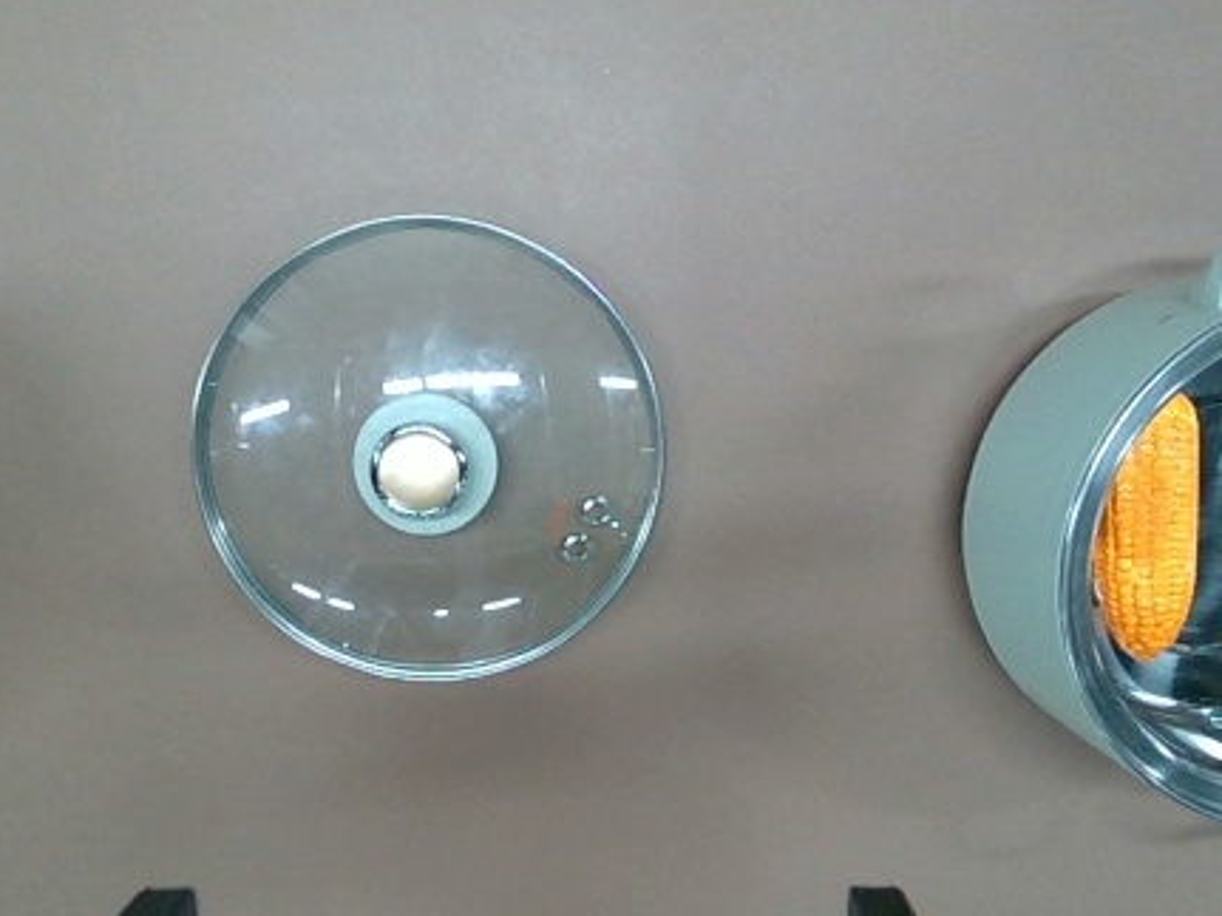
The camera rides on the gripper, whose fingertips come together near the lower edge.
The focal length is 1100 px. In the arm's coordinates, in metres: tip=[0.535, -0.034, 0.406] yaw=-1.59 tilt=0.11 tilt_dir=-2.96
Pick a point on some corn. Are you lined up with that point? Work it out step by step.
Corn: at (1144, 568)
Going straight down, the gripper lands at: (557, 459)
Gap right in the picture ≈ 0.269 m
Gap up in the picture ≈ -0.043 m
Picture right, in the arm's axes = (cos(yaw), sin(yaw)) = (cos(-1.59), sin(-1.59)) = (-0.019, -1.000)
Picture up, in the arm's axes = (-sin(yaw), cos(yaw)) = (1.000, -0.019)
Move = gap right × picture right + gap up × picture up = 0.269 × (-0.019, -1.000) + (-0.043) × (1.000, -0.019) = (-0.048, -0.268) m
Target = tip + move = (0.535, -0.034) + (-0.048, -0.268) = (0.487, -0.302) m
Length of the move = √((-0.048)² + (-0.268)²) = 0.272 m
Lined up (within 0.02 m)? 0.272 ≥ 0.02, so no
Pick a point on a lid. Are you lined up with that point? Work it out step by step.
Lid: at (432, 415)
Going straight down, the gripper lands at: (557, 459)
Gap right in the picture ≈ -0.060 m
Gap up in the picture ≈ 0.028 m
Picture right, in the arm's axes = (cos(yaw), sin(yaw)) = (cos(-1.59), sin(-1.59)) = (-0.019, -1.000)
Picture up, in the arm's axes = (-sin(yaw), cos(yaw)) = (1.000, -0.019)
Move = gap right × picture right + gap up × picture up = -0.060 × (-0.019, -1.000) + 0.028 × (1.000, -0.019) = (0.029, 0.059) m
Target = tip + move = (0.535, -0.034) + (0.029, 0.059) = (0.564, 0.025) m
Length of the move = √(0.029² + 0.059²) = 0.066 m
Lined up (within 0.02 m)? 0.066 ≥ 0.02, so no
